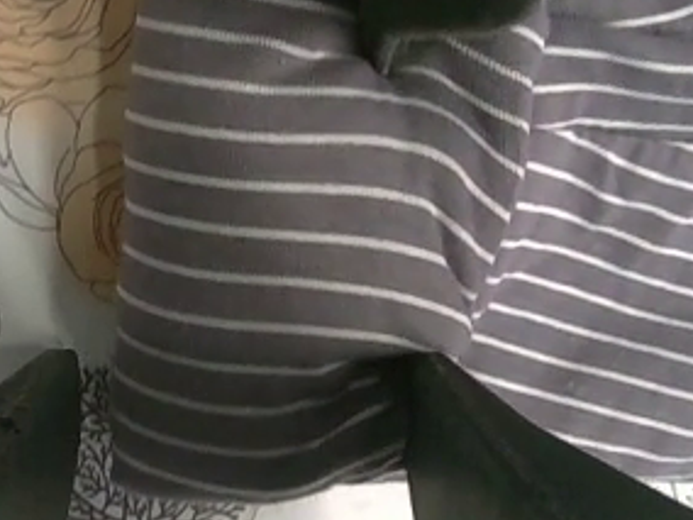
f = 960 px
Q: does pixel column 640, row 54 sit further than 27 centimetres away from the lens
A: no
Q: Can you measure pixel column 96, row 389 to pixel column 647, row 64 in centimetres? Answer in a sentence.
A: A straight line from pixel column 96, row 389 to pixel column 647, row 64 would be 10.2 centimetres long.
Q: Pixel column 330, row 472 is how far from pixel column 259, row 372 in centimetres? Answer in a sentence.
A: Pixel column 259, row 372 and pixel column 330, row 472 are 2.2 centimetres apart.
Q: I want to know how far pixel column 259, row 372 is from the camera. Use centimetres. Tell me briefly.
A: Pixel column 259, row 372 sits 13.4 centimetres from the camera.
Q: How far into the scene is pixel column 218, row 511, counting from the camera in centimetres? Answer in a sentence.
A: From the viewpoint of this photo, pixel column 218, row 511 is 16.7 centimetres away.
